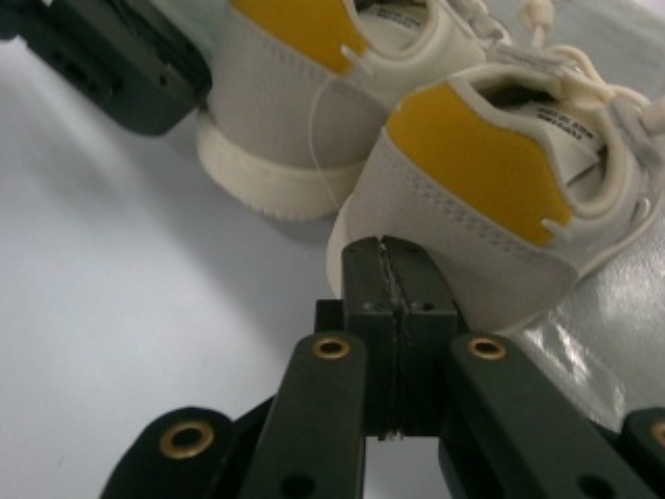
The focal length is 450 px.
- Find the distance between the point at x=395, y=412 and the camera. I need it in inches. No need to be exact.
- Seen from the camera, the point at x=395, y=412 lies at a depth of 3 in.
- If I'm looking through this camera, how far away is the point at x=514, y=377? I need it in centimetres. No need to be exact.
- The point at x=514, y=377 appears at a camera distance of 6 cm.
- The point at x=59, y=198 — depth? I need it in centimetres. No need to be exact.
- Relative to the camera, the point at x=59, y=198 sits at a depth of 16 cm.
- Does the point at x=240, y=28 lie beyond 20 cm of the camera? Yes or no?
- no
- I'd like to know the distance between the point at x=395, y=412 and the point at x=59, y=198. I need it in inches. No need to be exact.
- In the real scene, the point at x=395, y=412 and the point at x=59, y=198 are separated by 6 in, point to point.
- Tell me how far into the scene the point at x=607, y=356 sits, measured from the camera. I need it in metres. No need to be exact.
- The distance from the camera to the point at x=607, y=356 is 0.15 m.
